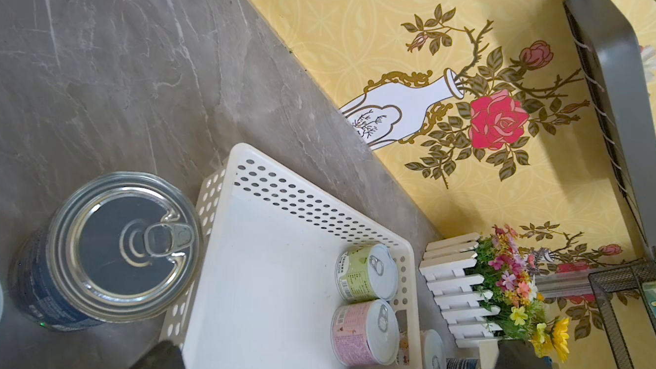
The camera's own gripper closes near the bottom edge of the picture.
The white perforated basket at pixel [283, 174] right of the gripper?
Nope
Q: how far are the fingertips from the green can at pixel [363, 273]?
About 38.1 cm
Tell me whether the jaws would still fall short of the pink can at pixel [363, 332] once pushed 50 cm along their axis.
Nope
whats the distance gripper tips -> the dark blue can at pixel [106, 249]
About 16.3 cm
Does the pink can at pixel [363, 332] appear on the left or right relative to the tool tip?
Right
